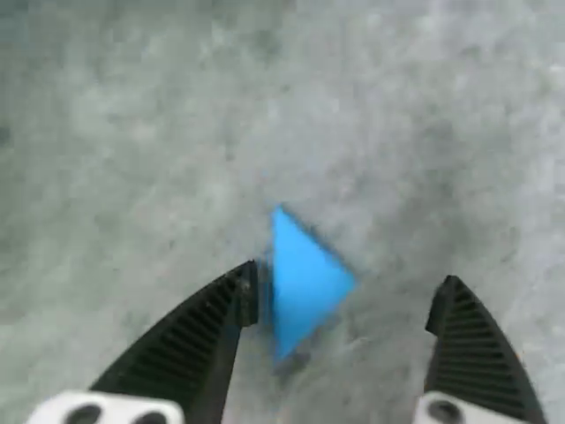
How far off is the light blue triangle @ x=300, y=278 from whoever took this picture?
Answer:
124mm
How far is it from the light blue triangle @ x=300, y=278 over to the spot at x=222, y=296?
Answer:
27mm
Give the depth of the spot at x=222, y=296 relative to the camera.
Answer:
108mm
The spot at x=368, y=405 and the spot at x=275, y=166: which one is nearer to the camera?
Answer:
The spot at x=275, y=166
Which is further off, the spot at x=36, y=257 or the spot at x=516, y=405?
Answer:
The spot at x=36, y=257
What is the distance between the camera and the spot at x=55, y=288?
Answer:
118mm
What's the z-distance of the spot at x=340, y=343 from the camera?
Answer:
140mm
